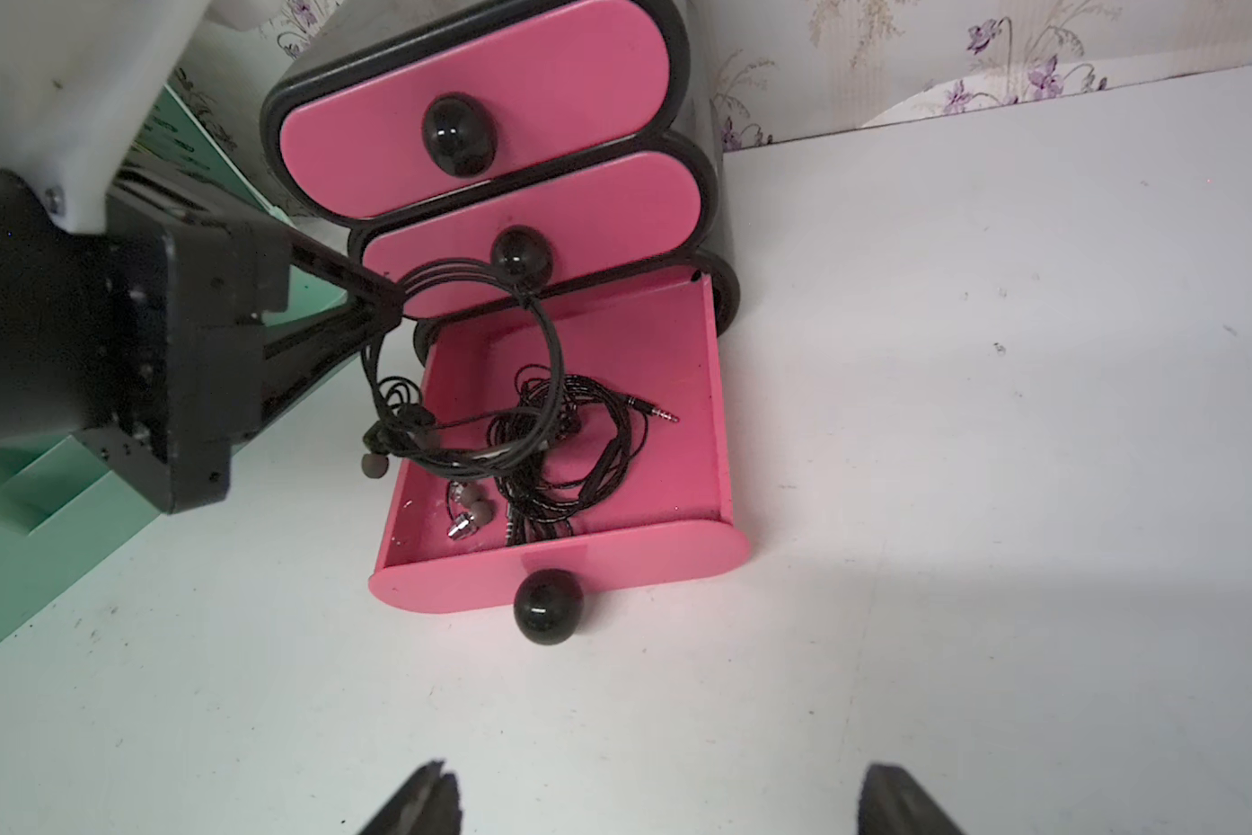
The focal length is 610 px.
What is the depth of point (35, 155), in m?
0.133
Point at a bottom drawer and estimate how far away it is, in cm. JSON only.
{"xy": [662, 533], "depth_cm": 25.2}
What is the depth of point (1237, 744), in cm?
19.2
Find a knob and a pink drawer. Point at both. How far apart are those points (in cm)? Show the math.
Knob: pixel (458, 128), depth ≈ 24.6 cm
Pink drawer: pixel (566, 76), depth ≈ 24.9 cm
Difference across the image ≈ 4.9 cm
Depth difference = 24.9 - 24.6 = 0.3 cm
Straight-line distance = √(difference across the image² + depth difference²) = √(4.9² + 0.3²) = 4.9 cm
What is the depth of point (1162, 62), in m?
0.409
